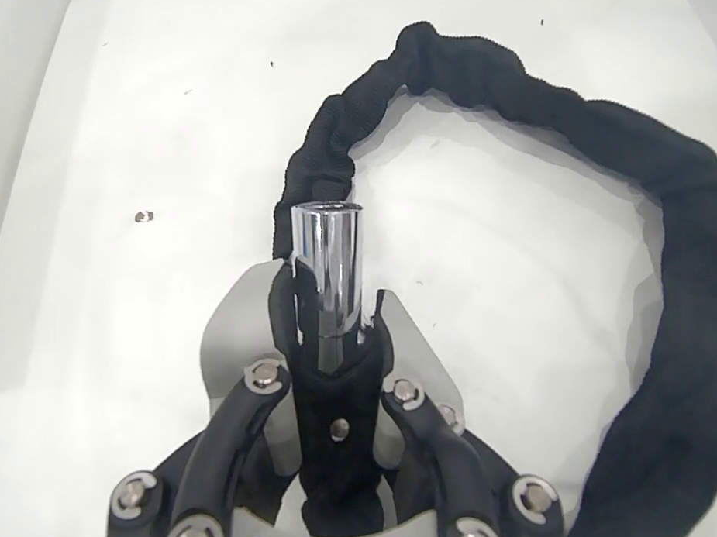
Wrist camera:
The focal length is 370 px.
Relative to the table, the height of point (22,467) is 0.0in.
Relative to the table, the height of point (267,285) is 1.7in.
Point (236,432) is 2.2in above the table.
